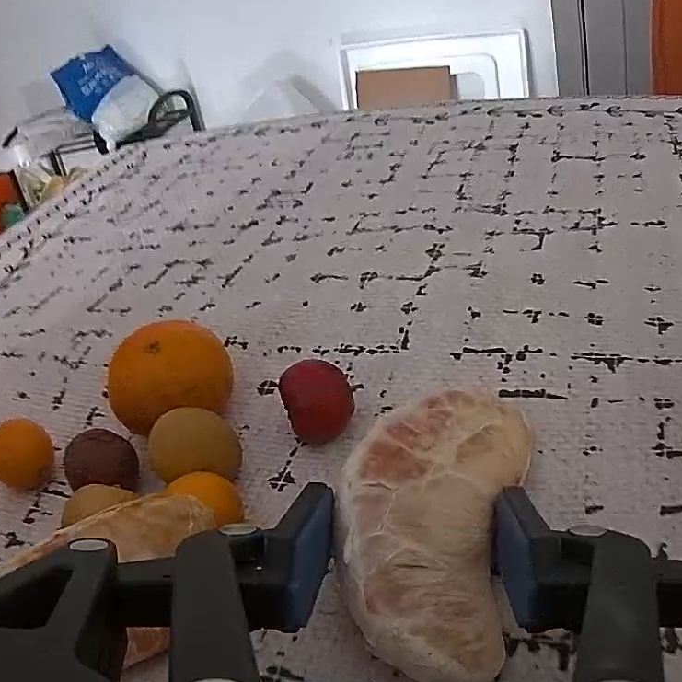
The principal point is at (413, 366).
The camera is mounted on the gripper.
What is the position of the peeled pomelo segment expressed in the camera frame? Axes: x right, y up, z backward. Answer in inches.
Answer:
(0.1, -1.3, -4.8)
